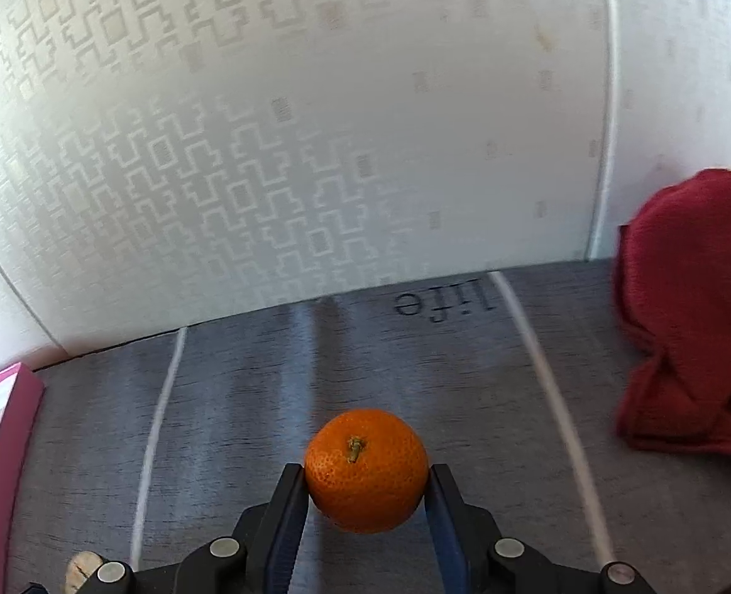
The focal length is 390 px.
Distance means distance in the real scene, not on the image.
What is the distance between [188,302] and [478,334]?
17.2 centimetres

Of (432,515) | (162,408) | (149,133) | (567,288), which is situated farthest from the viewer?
(567,288)

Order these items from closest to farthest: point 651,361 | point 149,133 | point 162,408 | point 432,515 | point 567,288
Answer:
point 432,515 → point 651,361 → point 149,133 → point 162,408 → point 567,288

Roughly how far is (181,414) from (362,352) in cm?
10.1

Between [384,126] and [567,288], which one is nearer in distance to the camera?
[384,126]

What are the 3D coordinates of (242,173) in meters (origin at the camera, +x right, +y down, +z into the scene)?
(-0.060, -0.064, 0.181)

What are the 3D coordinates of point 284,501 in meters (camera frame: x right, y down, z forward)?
(-0.021, 0.052, 0.088)

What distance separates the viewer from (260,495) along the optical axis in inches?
5.49

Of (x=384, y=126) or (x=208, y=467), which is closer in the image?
(x=208, y=467)

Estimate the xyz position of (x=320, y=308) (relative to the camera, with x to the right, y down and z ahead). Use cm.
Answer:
(-2.6, 0.7, 22.2)

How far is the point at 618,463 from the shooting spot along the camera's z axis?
123 mm

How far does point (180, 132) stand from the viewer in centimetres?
16.1

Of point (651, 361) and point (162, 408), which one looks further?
point (162, 408)

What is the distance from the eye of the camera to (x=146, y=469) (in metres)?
0.157

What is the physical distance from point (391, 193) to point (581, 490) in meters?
0.164

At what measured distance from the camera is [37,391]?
0.684 ft

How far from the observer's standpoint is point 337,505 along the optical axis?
0.095m

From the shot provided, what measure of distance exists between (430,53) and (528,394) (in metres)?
0.162

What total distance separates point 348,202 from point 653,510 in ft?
0.660

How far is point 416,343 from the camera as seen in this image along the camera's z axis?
19.0cm

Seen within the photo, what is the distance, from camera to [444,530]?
0.265ft

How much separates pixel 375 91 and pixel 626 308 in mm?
167

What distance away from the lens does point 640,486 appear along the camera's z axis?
113mm
